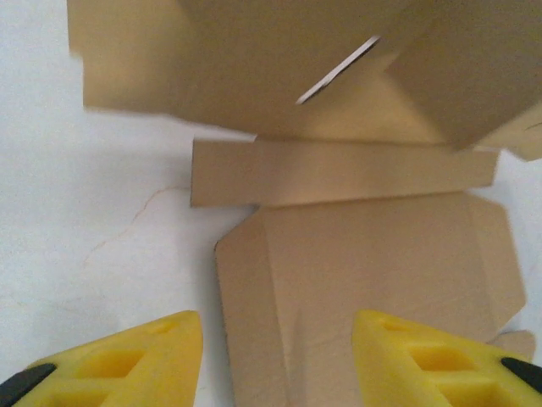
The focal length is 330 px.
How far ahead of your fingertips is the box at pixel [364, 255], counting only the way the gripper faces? Roughly 17.9 cm ahead of the tips.
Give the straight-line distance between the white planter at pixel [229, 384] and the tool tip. This image doesn't seem to have a white planter in it.
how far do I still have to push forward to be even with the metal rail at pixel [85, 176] I don't see the metal rail anywhere in the frame.
